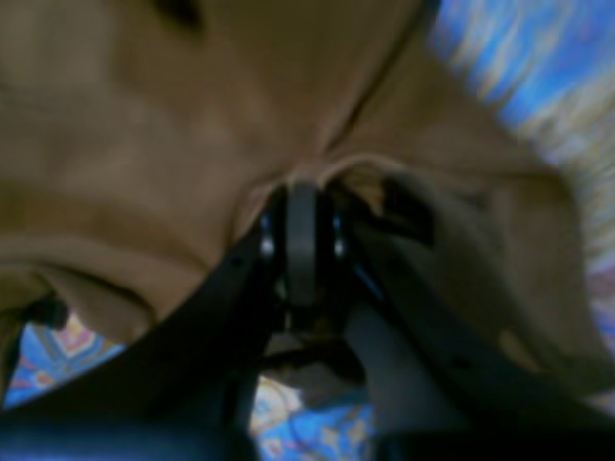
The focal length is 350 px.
Can you tell how far the t-shirt at (95, 127) is from the camera? Give it in cm. Round it. Don't use digits. -> fifteen centimetres
Give me the direct distance from the surface at (50, 353) to the t-shirt at (95, 127). Give it in cm. Round it. Don't use digits. -> thirteen centimetres
Ranking the surface at (549, 100) and the surface at (50, 353) by distance from the camera, which comes out farther? -> the surface at (50, 353)
How far is the surface at (599, 79) to the surface at (267, 145)? Give it in cm. Round it. Don't use digits. -> fifteen centimetres
How far does the camera sit from the surface at (267, 145)? Give it in cm. Round it. Don't use digits. -> fourteen centimetres
How far does the camera sit from the surface at (353, 146)? Give it in cm. Round it. Don't use digits. -> fourteen centimetres
Quick one: depth of the surface at (154, 182)? Give it in cm. Round it. Don't use digits. -> fifteen centimetres
